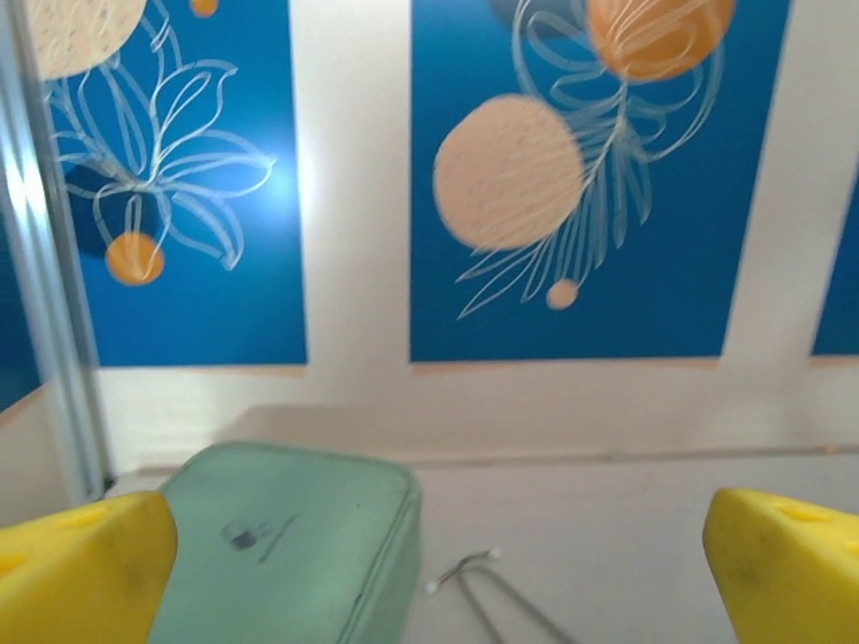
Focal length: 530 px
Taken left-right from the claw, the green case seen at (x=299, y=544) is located 10.4 cm to the left.
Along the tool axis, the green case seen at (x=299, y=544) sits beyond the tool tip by 22.2 cm.
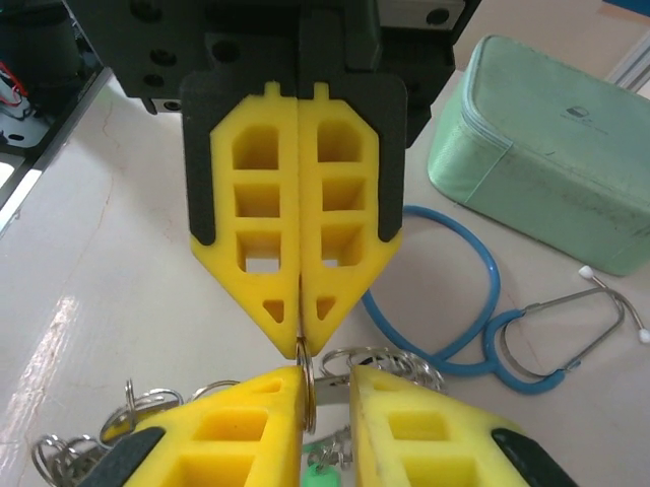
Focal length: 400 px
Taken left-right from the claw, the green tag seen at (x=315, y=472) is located 0.7 cm to the left.
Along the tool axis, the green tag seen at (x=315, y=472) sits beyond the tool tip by 8.0 cm.
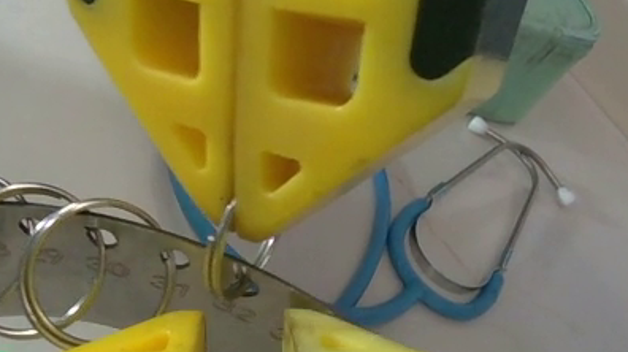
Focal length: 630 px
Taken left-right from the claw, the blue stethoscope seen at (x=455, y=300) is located 11.2 cm to the right.
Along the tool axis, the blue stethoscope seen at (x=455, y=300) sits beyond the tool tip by 18.0 cm.
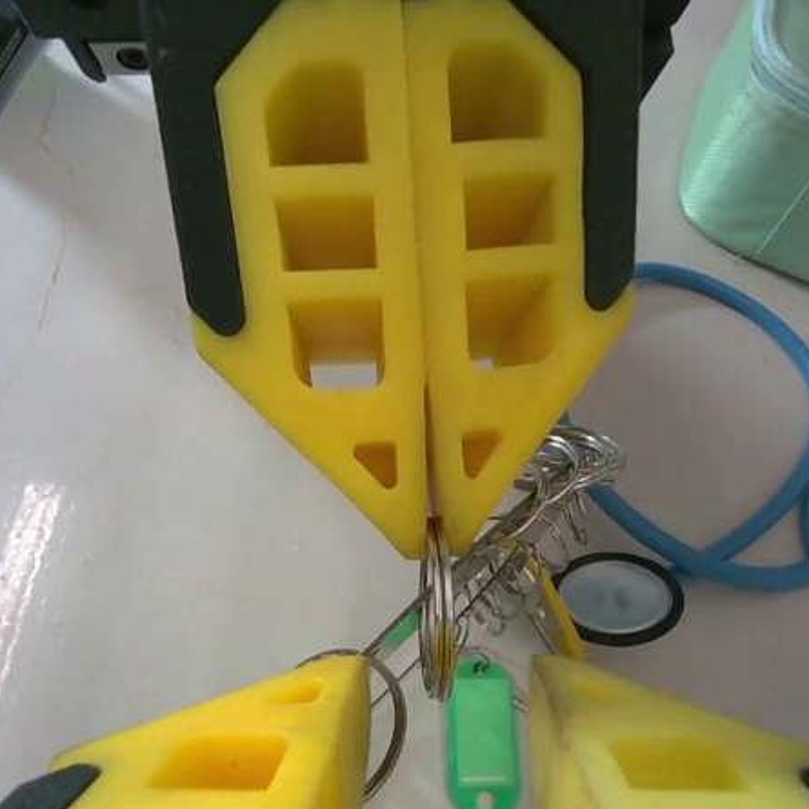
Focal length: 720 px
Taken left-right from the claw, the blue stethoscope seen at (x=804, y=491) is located 15.0 cm to the right.
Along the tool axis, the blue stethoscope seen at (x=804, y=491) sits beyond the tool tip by 18.9 cm.
